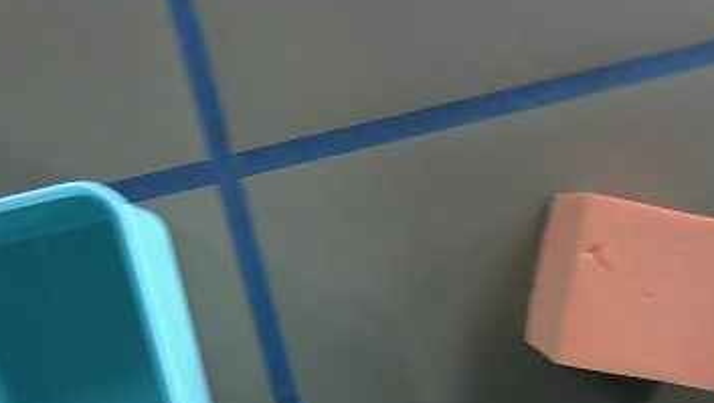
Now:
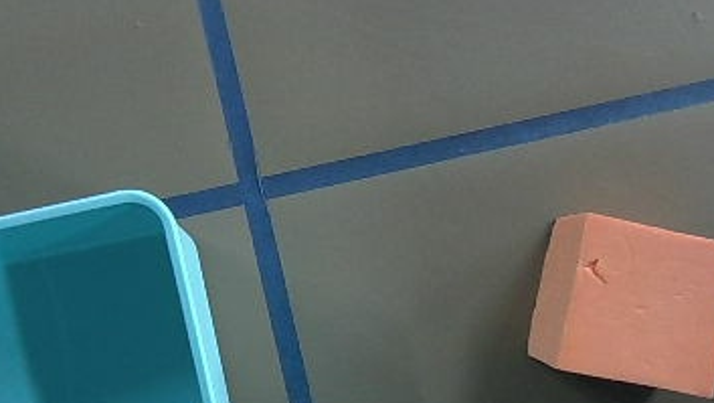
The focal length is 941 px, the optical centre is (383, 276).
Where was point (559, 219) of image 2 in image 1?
[557, 197]
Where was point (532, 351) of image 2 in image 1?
[531, 339]
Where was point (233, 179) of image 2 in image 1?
[204, 156]
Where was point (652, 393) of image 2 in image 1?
[660, 385]
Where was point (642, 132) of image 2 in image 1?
[649, 99]
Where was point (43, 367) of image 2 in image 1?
[10, 360]
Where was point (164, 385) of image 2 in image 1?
[139, 378]
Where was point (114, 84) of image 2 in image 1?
[75, 55]
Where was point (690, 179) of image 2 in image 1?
[701, 149]
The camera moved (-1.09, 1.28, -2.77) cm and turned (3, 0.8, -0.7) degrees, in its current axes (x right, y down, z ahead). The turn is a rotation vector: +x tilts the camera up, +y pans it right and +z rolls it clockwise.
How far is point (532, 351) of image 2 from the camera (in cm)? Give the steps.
In image 1: (531, 339)
Lens distortion: small
Corrected for the turn = (531, 339) rotated by (-3, -0.8, 0.7) degrees = (517, 390)
Disparity in y = 390 - 351 = 39 px
Pixels from centre = 390 - 276 = 114 px
Depth = (focal length · move down - pixels from centre · move ahead) / disparity = (941 · 1.28 - 114 · (-2.77)) / 39 = (1204.48 - (-315.78)) / 39 = 1520.26 / 39 = 39.0 cm
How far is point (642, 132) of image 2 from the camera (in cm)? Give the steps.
In image 1: (649, 99)
Lens distortion: small
Corrected for the turn = (649, 99) rotated by (-3, -0.8, 0.7) degrees = (635, 153)
Disparity in y = 153 - 132 = 21 px
Pixels from centre = 153 - 276 = -123 px
Depth = (focal length · move down - pixels from centre · move ahead) / disparity = (941 · 1.28 - (-123) · (-2.77)) / 21 = (1204.48 - 340.71) / 21 = 863.77 / 21 = 41.1 cm
